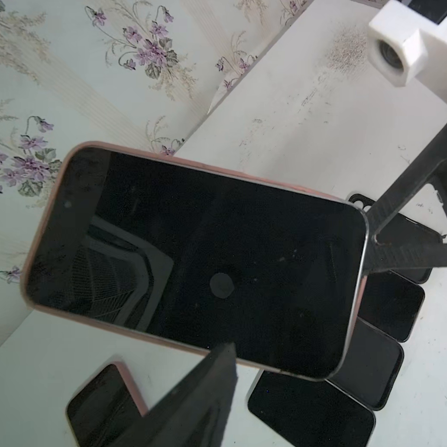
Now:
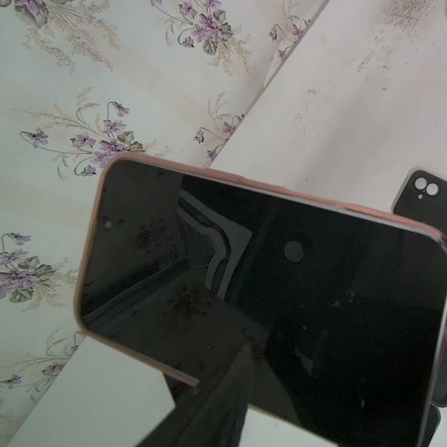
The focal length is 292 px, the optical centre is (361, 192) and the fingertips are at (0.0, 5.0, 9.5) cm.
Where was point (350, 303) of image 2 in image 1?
[293, 257]
